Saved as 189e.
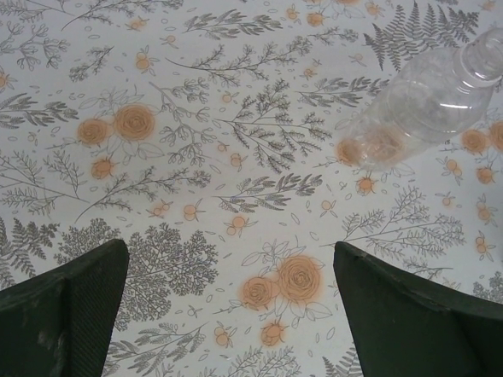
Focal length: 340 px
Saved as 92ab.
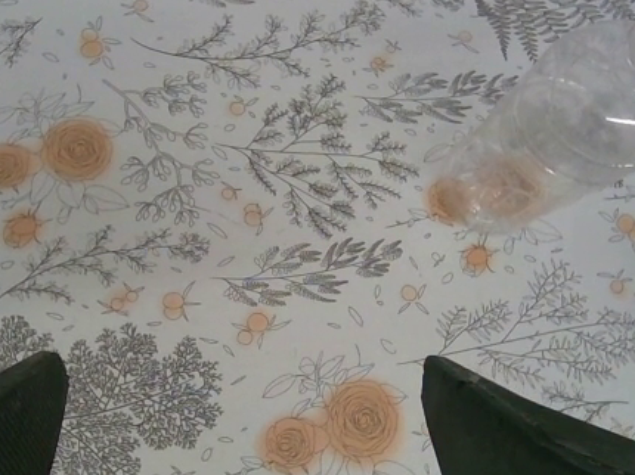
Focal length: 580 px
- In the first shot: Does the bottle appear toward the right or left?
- right
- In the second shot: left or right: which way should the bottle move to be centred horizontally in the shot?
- left
